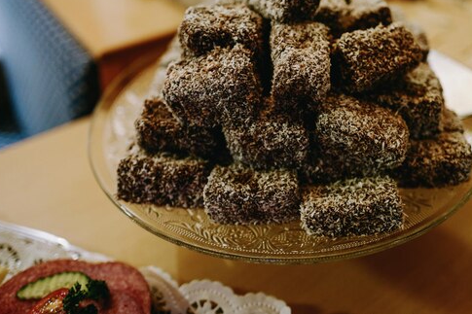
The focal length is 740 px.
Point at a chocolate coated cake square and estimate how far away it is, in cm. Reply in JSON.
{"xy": [351, 207], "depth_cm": 51.8}
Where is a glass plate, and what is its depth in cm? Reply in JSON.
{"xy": [261, 237], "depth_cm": 52.9}
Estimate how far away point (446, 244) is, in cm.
60.1
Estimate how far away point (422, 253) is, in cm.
59.4
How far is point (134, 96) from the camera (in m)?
0.706
